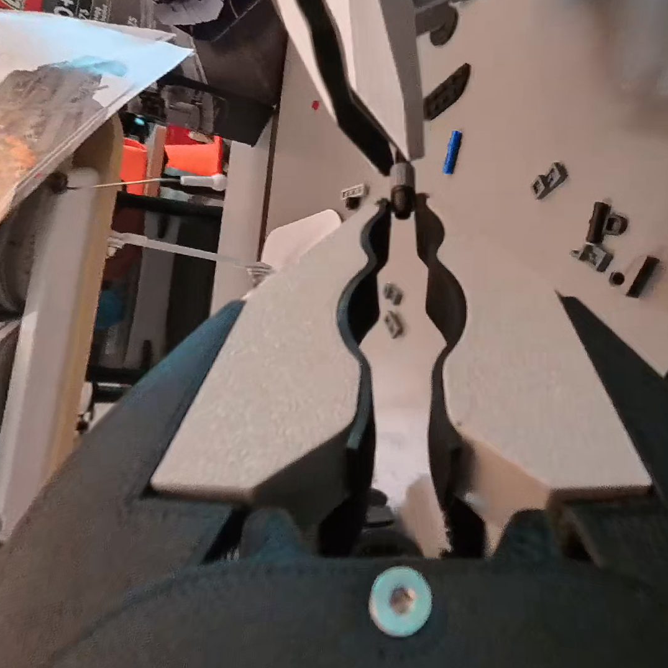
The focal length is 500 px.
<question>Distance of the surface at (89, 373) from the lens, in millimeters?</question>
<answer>1286 millimeters.</answer>
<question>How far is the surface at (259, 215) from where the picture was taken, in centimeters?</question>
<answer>54.6 centimeters.</answer>
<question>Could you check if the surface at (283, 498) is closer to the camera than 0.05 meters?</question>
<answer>No.</answer>
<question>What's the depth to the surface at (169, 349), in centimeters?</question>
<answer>136.2 centimeters.</answer>
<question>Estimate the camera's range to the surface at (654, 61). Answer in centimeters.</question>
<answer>15.8 centimeters.</answer>
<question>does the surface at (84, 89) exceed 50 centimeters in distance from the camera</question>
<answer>No.</answer>
